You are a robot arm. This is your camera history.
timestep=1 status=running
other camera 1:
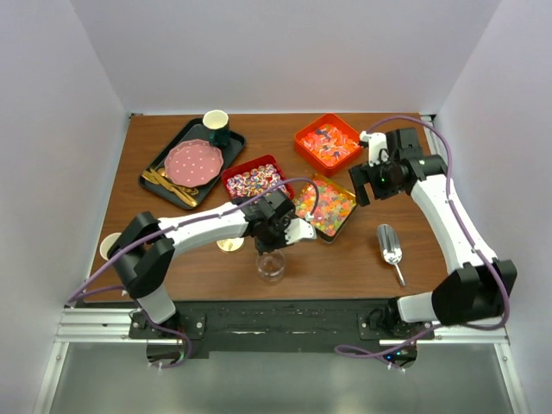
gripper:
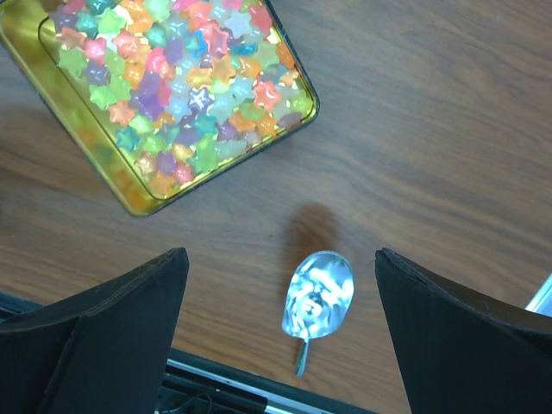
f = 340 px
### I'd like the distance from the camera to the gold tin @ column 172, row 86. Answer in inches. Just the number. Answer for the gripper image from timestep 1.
10.8

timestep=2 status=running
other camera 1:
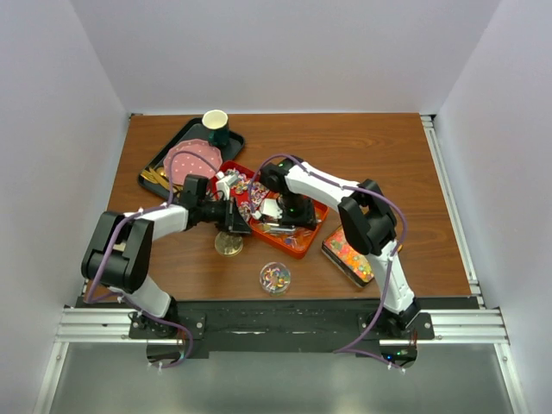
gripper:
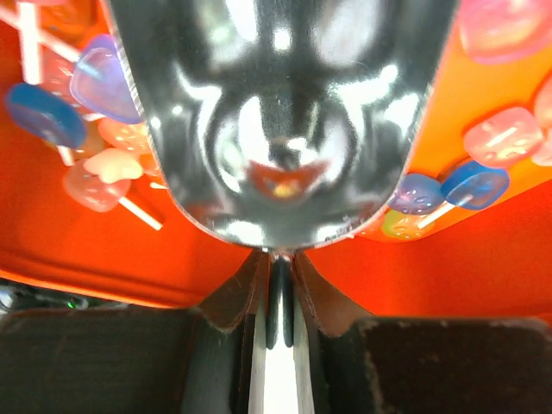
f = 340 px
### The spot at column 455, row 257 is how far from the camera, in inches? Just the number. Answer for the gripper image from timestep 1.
13.4

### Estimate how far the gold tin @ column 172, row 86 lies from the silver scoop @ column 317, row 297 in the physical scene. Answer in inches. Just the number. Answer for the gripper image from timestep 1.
8.4

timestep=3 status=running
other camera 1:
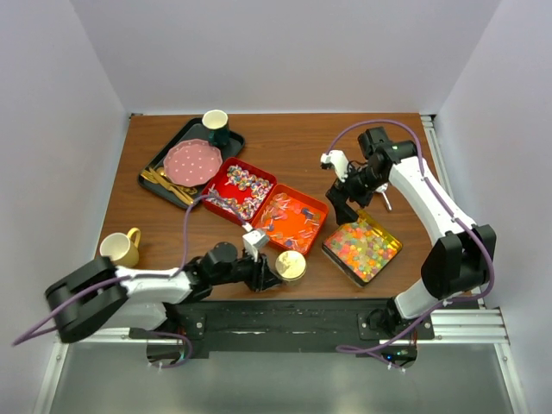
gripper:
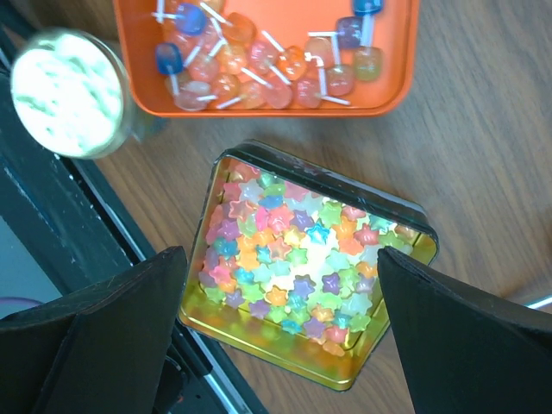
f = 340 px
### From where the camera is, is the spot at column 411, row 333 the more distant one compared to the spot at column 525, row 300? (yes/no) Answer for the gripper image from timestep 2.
No.

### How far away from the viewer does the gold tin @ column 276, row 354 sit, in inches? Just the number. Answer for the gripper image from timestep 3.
12.5

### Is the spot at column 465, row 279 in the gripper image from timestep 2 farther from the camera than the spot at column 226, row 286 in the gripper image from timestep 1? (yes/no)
No.

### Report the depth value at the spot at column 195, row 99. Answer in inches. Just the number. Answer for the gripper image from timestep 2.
2.9

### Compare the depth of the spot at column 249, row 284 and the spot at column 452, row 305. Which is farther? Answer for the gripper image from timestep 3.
spot at column 249, row 284

